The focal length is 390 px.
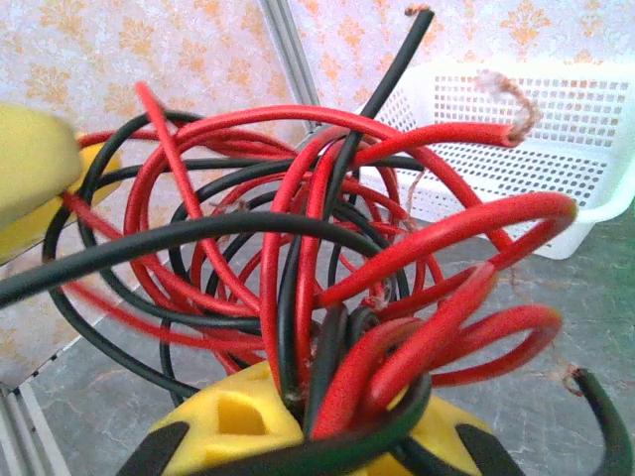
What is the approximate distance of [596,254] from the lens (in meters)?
0.407

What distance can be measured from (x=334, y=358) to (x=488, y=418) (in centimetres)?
33.0

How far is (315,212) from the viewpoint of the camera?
82 mm

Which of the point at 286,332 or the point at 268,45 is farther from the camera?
the point at 268,45

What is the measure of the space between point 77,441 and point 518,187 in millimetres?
616

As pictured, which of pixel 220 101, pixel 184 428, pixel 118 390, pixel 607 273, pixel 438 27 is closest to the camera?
pixel 184 428

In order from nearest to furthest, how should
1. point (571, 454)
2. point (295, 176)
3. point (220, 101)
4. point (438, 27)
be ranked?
point (295, 176) → point (571, 454) → point (438, 27) → point (220, 101)

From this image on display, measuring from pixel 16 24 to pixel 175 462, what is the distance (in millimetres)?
626

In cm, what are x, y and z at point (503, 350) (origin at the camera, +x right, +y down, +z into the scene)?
(17.3, 11.0, 36.6)

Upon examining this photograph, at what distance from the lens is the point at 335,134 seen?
93 millimetres

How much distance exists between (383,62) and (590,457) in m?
0.603

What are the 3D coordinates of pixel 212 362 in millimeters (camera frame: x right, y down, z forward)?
(-130, 152, 461)

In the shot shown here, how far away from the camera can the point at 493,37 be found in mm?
521

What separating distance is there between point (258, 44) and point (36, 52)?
1.184 feet

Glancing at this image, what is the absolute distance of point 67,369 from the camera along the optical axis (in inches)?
20.80

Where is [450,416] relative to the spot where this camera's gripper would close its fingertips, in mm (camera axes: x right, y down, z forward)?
(22, -4, -28)

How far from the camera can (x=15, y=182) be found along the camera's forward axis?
0.082 meters

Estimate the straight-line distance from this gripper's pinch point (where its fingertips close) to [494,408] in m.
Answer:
0.307

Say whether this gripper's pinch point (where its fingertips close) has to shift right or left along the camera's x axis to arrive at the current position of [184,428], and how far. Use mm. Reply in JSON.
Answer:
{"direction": "left", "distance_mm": 22}

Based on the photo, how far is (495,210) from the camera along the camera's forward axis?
6.0 centimetres

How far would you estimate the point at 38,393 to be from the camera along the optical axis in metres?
0.516

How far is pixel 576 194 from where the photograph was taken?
0.464 meters

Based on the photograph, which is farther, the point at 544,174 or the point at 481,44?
the point at 481,44

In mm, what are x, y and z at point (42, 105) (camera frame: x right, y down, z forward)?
(-376, -174, 517)

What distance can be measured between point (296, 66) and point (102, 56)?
355mm

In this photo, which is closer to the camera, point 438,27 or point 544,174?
point 544,174

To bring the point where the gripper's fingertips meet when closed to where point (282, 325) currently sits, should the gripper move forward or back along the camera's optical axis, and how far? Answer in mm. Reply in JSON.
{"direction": "back", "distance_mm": 20}
